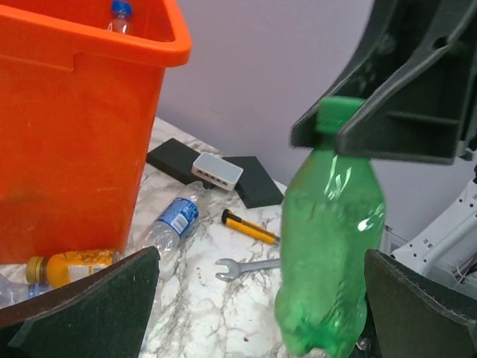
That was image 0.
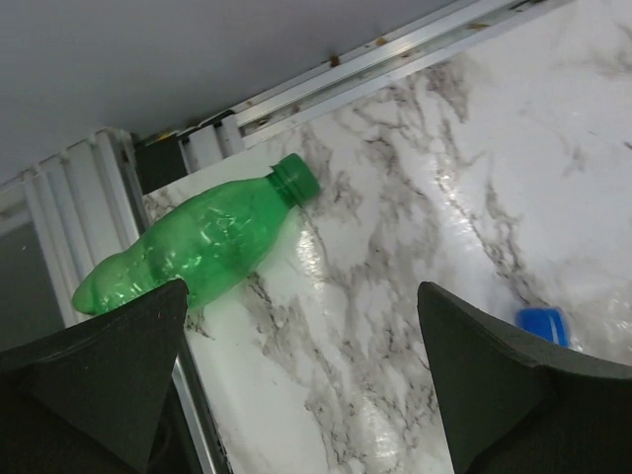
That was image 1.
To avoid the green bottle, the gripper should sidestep right.
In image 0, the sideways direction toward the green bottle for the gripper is right.
